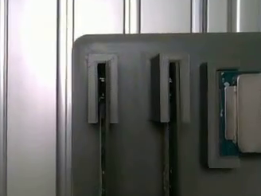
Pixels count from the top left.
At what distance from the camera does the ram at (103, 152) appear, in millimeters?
171 millimeters

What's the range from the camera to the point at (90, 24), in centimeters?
18.6 centimeters

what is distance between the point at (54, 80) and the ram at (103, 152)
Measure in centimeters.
5.2 centimeters

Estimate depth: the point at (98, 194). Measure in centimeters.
17.2 centimeters

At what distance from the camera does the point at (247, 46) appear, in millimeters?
188 millimeters

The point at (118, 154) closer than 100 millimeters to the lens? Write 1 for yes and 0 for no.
0

